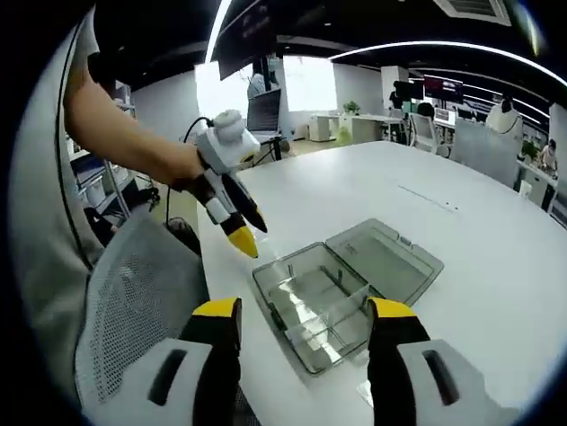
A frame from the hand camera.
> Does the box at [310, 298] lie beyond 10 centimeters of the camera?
yep
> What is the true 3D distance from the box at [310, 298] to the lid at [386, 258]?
approximately 14 centimeters
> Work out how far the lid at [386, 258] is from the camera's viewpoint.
approximately 26 centimeters
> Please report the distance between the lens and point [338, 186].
approximately 55 centimeters
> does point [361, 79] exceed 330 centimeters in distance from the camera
yep
